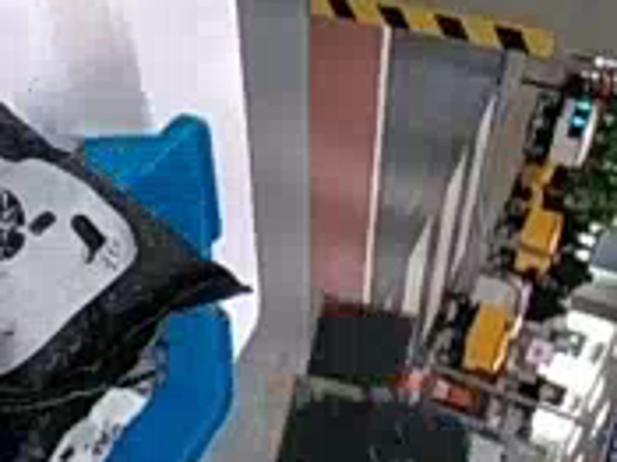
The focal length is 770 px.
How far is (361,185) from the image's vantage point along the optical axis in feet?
13.415

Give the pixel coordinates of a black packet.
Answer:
(37, 241)

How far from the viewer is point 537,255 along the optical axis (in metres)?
7.988

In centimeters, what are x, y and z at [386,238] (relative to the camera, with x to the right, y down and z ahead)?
(45.6, 4.5, 497.4)

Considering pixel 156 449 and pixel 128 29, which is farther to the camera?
pixel 156 449

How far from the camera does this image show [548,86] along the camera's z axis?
7.944 m

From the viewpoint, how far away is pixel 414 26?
8.643 ft

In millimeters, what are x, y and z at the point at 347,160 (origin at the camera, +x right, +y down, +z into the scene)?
(166, -338, 3763)

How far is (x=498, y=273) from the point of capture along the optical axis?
798.8 centimetres

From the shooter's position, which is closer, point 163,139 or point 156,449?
point 163,139

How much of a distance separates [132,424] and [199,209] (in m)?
0.231

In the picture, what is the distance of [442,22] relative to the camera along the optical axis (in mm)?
2594

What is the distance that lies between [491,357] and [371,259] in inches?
131.21

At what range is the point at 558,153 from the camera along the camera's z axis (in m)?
8.063

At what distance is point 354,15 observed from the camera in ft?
8.837

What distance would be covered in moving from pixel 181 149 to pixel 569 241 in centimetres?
797.5

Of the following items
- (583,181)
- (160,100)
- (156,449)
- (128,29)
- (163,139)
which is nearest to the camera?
(163,139)

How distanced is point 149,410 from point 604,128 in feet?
26.145
